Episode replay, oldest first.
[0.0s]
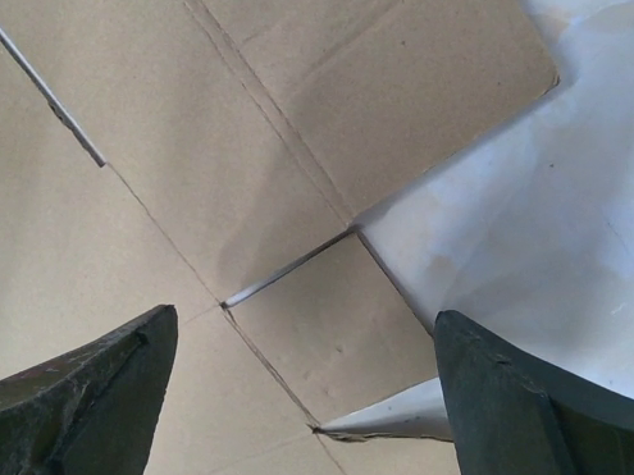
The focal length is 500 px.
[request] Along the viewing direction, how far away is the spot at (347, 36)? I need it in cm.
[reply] Around 12.8 cm.
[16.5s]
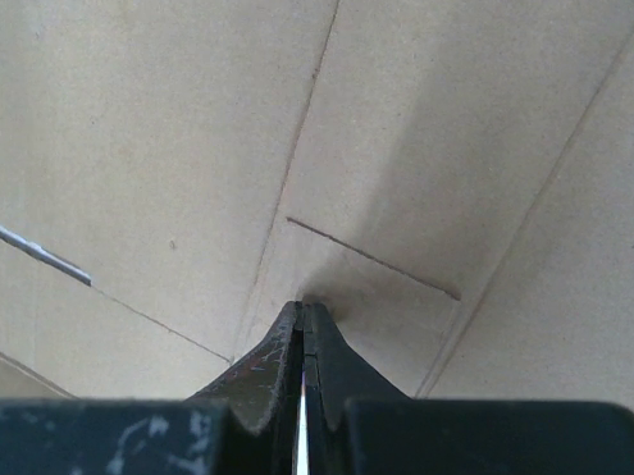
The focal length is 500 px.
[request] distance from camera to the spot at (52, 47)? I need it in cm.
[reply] About 15.1 cm.
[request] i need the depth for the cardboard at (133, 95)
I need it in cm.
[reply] Somewhere near 14.7 cm.
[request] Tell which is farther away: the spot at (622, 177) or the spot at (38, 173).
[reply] The spot at (38, 173), it's more distant.
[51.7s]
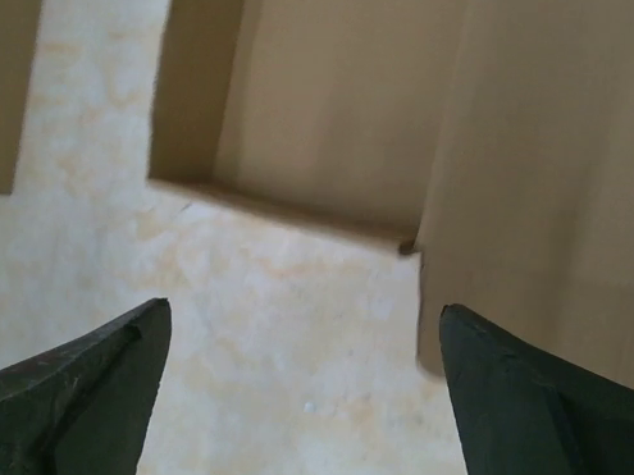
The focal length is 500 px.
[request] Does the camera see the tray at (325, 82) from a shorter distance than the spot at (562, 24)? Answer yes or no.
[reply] no
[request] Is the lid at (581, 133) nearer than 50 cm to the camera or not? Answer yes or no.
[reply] yes
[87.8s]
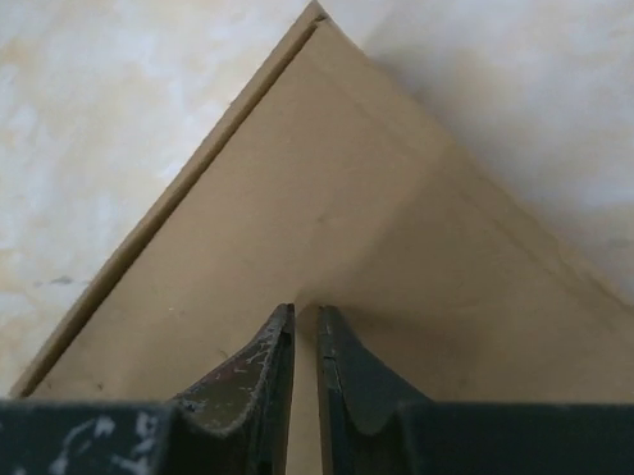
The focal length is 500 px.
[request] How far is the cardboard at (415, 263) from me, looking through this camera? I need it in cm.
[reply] That's 14.6 cm.
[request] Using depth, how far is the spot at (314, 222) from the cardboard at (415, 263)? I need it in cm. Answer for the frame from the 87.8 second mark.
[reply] Somewhere around 3.2 cm.
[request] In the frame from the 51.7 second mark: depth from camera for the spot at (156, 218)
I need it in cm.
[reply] Depth: 40.8 cm.
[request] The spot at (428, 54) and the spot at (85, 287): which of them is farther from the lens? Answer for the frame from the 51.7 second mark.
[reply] The more distant is the spot at (85, 287).
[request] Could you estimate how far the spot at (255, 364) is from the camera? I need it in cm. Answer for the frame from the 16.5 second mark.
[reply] 9.6 cm from the camera.
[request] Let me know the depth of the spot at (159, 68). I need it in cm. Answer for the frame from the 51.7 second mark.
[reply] Maybe 31.7 cm.
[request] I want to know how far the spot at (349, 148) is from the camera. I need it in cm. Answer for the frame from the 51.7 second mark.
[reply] Roughly 31.8 cm.
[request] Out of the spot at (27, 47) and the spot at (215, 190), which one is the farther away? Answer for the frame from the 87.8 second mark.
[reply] The spot at (27, 47), I'd say.
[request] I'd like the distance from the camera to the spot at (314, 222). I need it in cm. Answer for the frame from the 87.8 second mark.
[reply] It's 15.1 cm away.
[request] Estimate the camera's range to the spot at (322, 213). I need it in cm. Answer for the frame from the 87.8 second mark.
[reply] Estimated at 15.0 cm.
